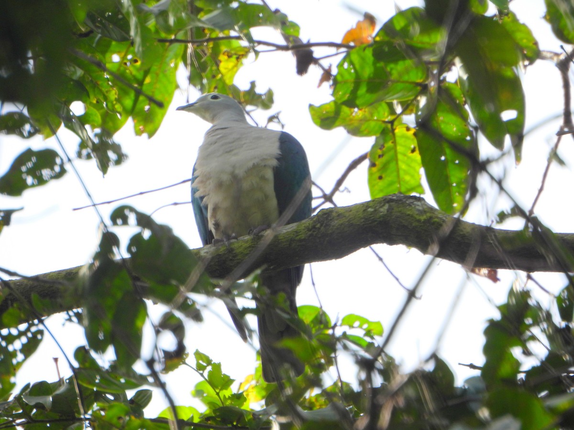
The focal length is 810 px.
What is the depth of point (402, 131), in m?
0.925
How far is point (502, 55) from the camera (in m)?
0.534
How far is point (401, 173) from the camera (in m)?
0.943
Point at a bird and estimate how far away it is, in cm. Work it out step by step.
Location: (252, 207)
Endpoints: (227, 97), (289, 374)
Span in pixels = sqrt((289 - 227)^2 + (374 - 97)^2) = 284 px
Real span: about 42.5 cm
Depth = focal length * real span / span in pixels = 810 * 42.5 / 284 = 121.2 cm
